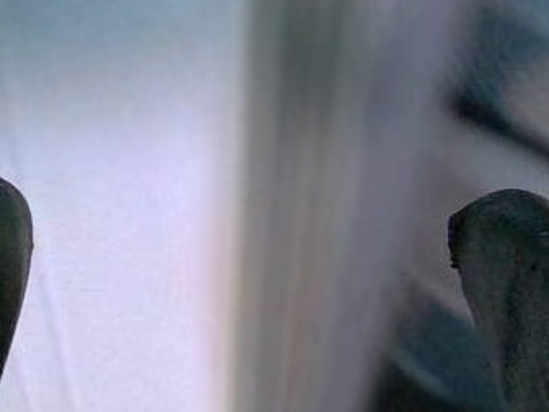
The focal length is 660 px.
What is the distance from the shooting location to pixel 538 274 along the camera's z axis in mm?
82

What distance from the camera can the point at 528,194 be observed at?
0.335 ft

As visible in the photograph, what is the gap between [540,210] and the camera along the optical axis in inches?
3.76

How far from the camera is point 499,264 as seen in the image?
91 millimetres

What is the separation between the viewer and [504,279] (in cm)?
9.1

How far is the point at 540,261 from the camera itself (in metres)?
0.083
